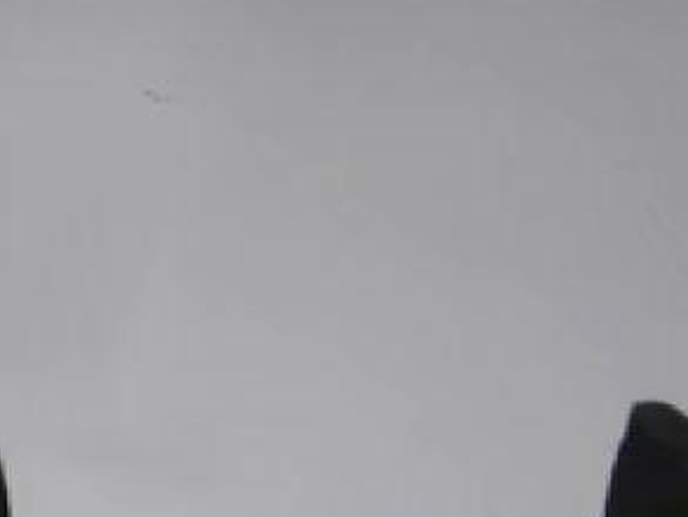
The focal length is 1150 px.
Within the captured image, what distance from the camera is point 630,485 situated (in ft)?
0.37

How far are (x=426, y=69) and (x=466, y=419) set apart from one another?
0.536 ft

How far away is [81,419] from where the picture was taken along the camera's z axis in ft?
1.21

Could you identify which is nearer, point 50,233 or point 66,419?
point 66,419

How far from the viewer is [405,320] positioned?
391 mm

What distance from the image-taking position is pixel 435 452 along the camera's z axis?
360 mm

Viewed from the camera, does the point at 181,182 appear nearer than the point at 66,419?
No

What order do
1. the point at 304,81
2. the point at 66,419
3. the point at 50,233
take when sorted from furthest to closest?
1. the point at 304,81
2. the point at 50,233
3. the point at 66,419

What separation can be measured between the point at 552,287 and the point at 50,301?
6.85 inches

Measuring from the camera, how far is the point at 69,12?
0.49 metres

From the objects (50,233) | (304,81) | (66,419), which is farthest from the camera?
(304,81)

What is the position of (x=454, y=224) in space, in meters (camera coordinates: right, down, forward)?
(0.040, -0.012, 0.417)

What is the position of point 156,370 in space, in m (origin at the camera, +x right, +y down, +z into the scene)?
(-0.062, 0.037, 0.379)

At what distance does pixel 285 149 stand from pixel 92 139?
0.247 ft

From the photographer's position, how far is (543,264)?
0.41 meters

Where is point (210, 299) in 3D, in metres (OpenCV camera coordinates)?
(-0.046, 0.014, 0.397)

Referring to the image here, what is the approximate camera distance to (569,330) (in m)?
0.39

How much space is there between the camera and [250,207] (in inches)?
16.66

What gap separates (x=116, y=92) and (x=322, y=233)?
112 mm

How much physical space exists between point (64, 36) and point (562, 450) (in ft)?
0.89

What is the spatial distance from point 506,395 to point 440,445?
29 millimetres

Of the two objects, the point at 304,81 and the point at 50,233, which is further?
the point at 304,81

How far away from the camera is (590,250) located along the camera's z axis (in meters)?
0.41
